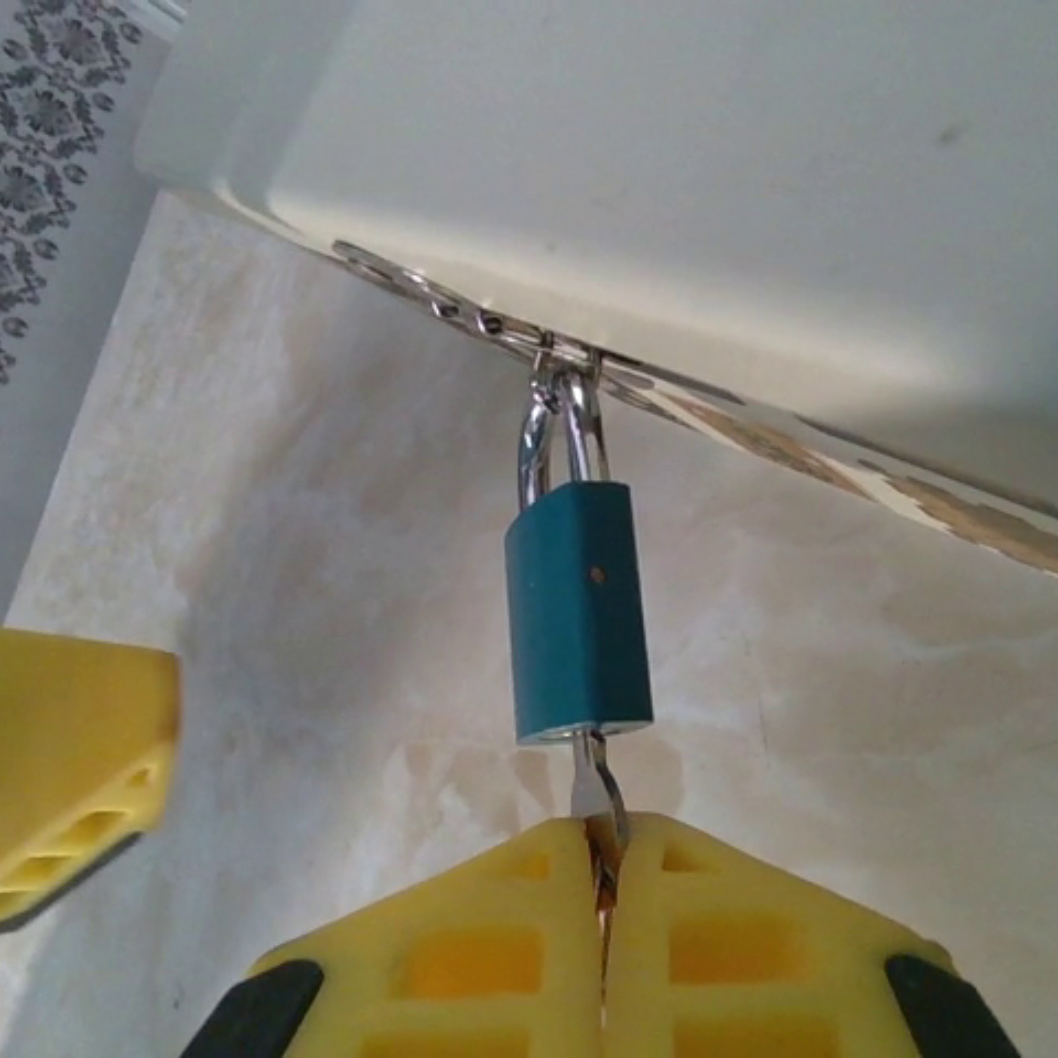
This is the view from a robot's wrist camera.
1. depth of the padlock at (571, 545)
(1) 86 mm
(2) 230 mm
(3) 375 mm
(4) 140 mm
1
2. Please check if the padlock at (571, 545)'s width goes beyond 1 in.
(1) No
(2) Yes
1
